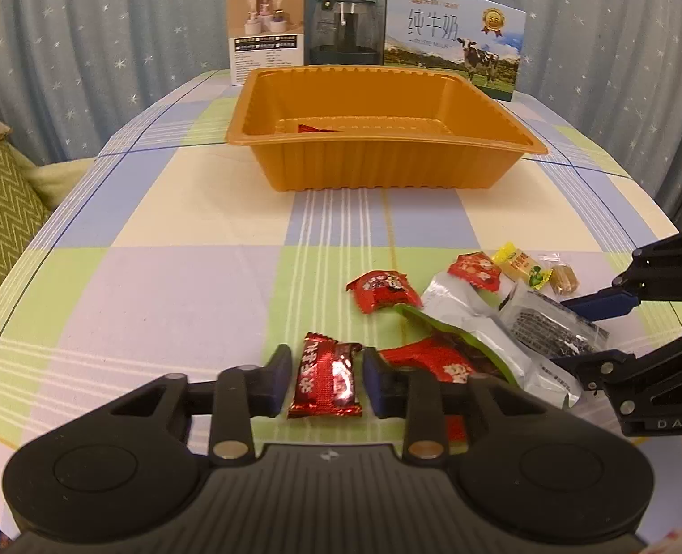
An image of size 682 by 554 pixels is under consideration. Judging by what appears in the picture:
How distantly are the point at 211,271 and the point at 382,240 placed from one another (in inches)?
4.89

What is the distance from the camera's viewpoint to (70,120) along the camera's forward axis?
706 millimetres

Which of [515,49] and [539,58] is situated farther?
[539,58]

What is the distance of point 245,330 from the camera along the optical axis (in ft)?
0.613

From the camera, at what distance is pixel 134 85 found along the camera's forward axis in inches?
26.26

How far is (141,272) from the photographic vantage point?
0.212 meters

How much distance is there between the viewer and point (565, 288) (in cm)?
20.7

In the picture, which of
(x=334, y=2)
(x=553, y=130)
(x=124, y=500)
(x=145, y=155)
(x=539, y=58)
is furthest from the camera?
(x=539, y=58)

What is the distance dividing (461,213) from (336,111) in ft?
0.718

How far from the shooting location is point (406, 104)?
1.275 feet

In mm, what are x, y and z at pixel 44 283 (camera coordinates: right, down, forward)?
(-247, 6, 196)

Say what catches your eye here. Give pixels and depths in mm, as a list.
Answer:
- orange tray (382, 168): 266 mm
- milk carton box (455, 47): 482 mm
- dark red candy (326, 379): 150 mm

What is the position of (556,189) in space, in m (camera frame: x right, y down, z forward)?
(0.254, -0.101, 0.322)

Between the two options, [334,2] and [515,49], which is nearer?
[334,2]

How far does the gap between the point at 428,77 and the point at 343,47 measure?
211 mm

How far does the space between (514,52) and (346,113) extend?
16.31 inches

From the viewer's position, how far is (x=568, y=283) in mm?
208

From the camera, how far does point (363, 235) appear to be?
0.811 feet
